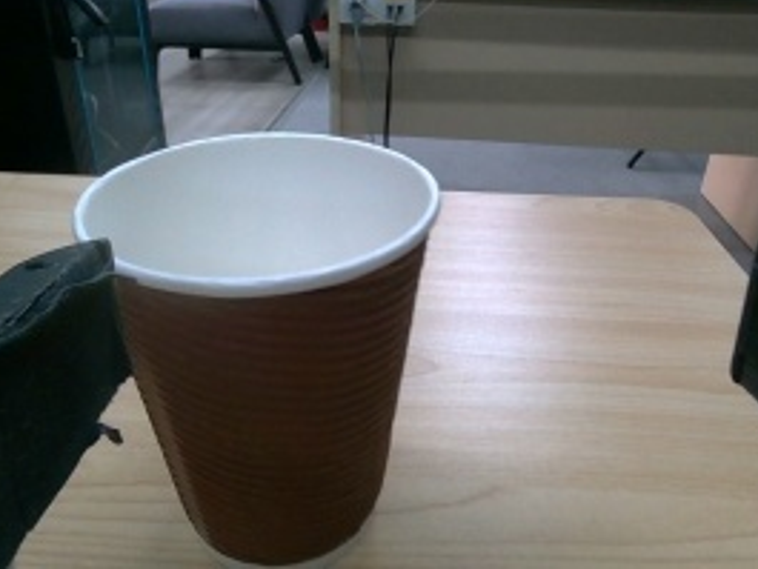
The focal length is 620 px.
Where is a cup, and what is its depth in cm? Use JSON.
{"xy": [258, 355], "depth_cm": 12.9}
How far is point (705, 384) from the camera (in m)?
0.257
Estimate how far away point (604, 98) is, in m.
1.449
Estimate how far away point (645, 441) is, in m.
0.228
